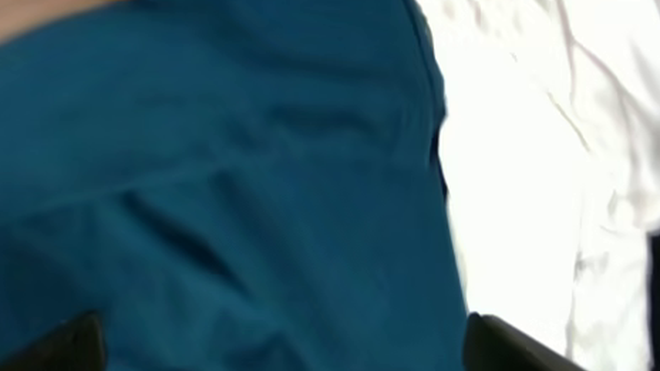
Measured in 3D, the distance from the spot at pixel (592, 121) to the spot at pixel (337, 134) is 6 inches.
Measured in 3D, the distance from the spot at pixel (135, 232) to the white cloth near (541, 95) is 12 inches.
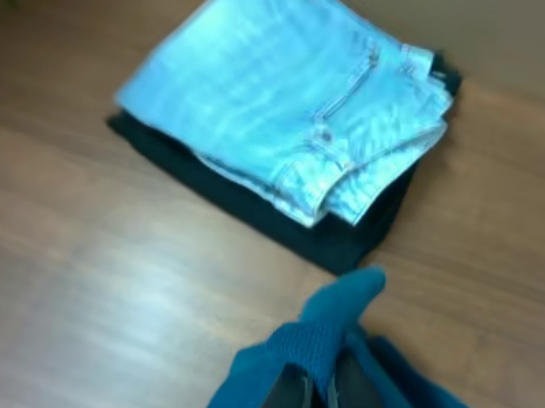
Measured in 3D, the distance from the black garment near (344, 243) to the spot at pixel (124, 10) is 16 inches.
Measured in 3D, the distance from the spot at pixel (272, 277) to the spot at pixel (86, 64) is 13 inches.
